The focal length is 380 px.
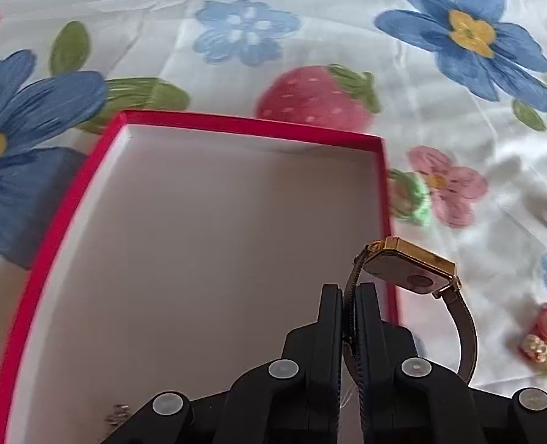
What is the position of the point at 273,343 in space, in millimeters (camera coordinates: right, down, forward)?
(-2, 68, 207)

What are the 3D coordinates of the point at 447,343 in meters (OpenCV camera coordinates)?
(0.104, 0.077, 0.207)

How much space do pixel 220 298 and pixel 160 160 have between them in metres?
0.122

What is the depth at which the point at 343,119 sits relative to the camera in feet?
1.039

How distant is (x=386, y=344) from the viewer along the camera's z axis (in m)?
0.090

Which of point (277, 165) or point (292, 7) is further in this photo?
point (292, 7)

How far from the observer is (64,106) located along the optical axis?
29.0cm

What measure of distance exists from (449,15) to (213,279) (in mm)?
462

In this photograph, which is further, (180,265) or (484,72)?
(484,72)

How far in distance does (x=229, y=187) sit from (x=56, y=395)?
18.4 centimetres

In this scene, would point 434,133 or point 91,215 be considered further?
point 434,133

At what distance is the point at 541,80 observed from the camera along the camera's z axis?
1.353 feet

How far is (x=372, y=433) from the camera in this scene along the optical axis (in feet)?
0.217

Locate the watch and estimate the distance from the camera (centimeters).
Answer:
(412,270), 13.3 centimeters

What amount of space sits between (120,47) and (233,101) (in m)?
0.142

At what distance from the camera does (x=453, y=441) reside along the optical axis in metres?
0.053

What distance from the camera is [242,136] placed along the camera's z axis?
0.288m

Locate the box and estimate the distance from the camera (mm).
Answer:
[37, 282], 195 mm

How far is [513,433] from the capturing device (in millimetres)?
56
